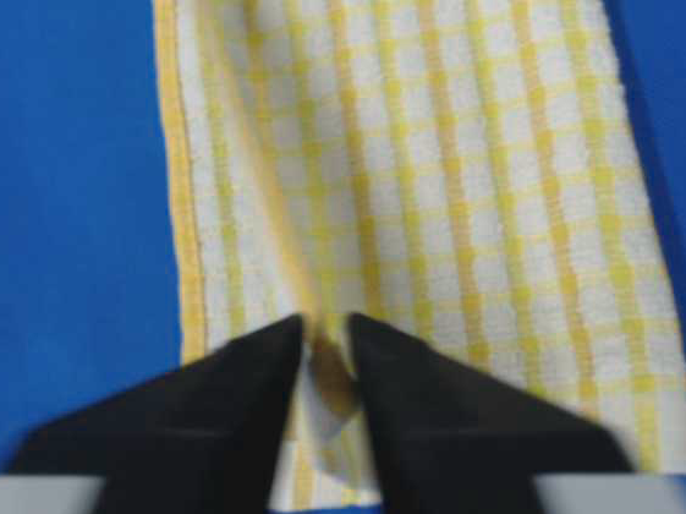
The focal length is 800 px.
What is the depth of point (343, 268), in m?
0.217
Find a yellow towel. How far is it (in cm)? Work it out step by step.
Pixel: (464, 185)
Edges: (175, 236), (657, 236)
Size in pixels = 657 − 175 = 482 px
Physical size ≈ 13.3 cm
Distance from the camera = focal length × physical size / size in pixels = 800 × 13.3 / 482 = 22.1 cm
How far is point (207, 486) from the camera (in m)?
0.078
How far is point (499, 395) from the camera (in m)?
0.100
